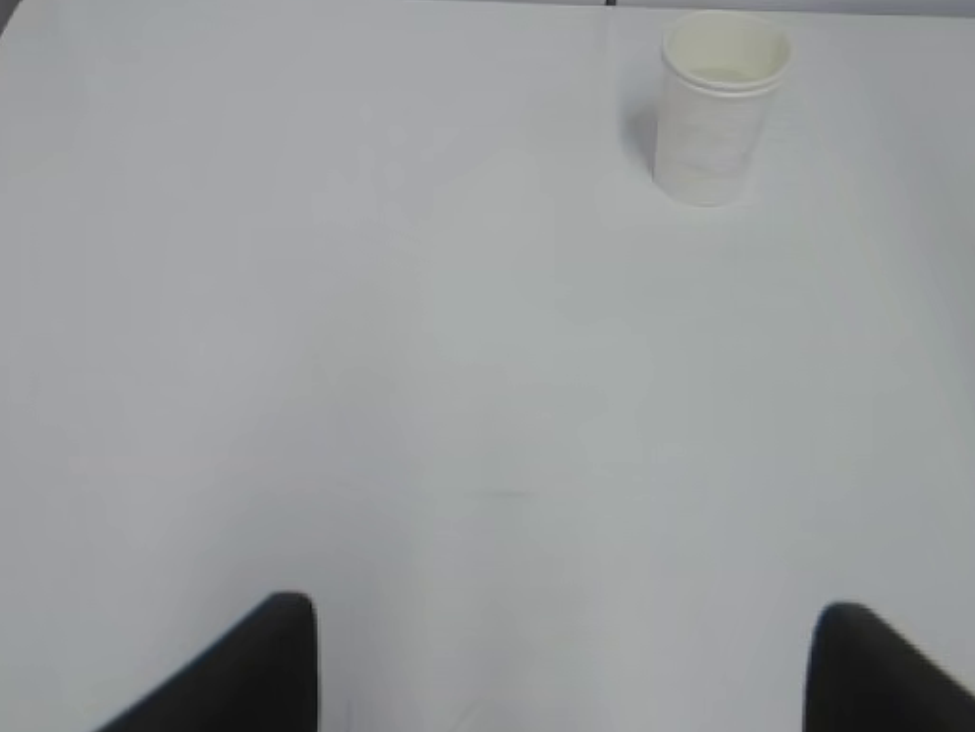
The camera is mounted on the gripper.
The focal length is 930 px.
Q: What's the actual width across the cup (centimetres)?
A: About 5.6cm across.
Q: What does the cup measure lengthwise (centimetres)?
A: 10.4cm, roughly.
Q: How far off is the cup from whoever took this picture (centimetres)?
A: I'd estimate 53.1cm.
